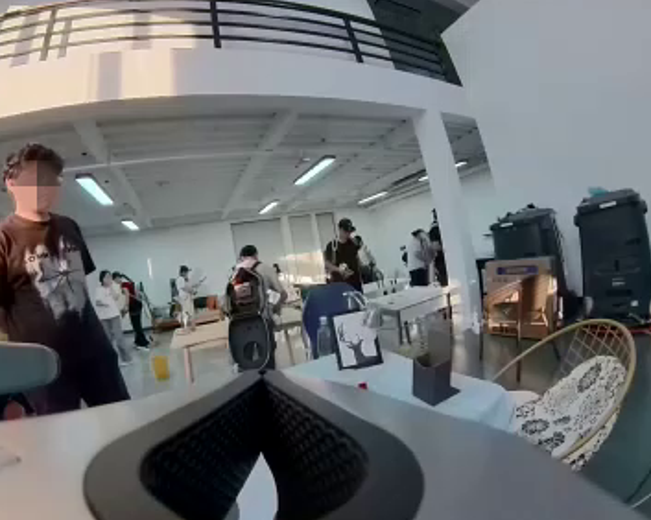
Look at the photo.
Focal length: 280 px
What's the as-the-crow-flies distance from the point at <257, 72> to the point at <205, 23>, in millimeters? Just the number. 785
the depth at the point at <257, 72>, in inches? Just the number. 73.5
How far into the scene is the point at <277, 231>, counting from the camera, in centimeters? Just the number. 519.7
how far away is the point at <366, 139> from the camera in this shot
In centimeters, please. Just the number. 386.5
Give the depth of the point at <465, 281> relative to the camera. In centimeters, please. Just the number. 277.1
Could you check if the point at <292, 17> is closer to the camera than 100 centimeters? No
